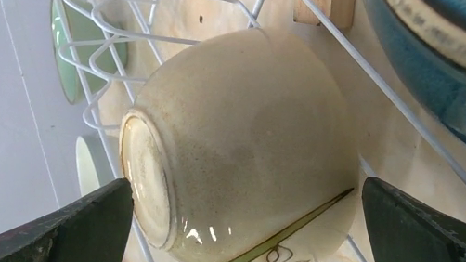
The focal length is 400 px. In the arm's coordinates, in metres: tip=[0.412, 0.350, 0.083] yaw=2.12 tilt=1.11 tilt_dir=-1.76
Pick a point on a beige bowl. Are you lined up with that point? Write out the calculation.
Beige bowl: at (238, 150)
Going straight down, the gripper lands at: (248, 185)
Offset right in the image ≈ 0.011 m, after correcting for the viewing angle (in raw pixels, the point is left of the landing spot)
Offset up in the image ≈ 0.018 m
Image right, in the arm's axes = (cos(yaw), sin(yaw)) = (cos(2.12), sin(2.12)) = (-0.522, 0.853)
Image up, in the arm's axes = (-sin(yaw), cos(yaw)) = (-0.853, -0.522)
Move = offset right × image right + offset up × image up = 0.011 × (-0.522, 0.853) + 0.018 × (-0.853, -0.522) = (-0.021, 0.000) m
New position = tip + move = (0.412, 0.350) + (-0.021, 0.000) = (0.391, 0.350) m
Distance to move = √((-0.021)² + 0.000²) = 0.021 m
Lined up (within 0.02 m)? 0.021 ≥ 0.02, so no
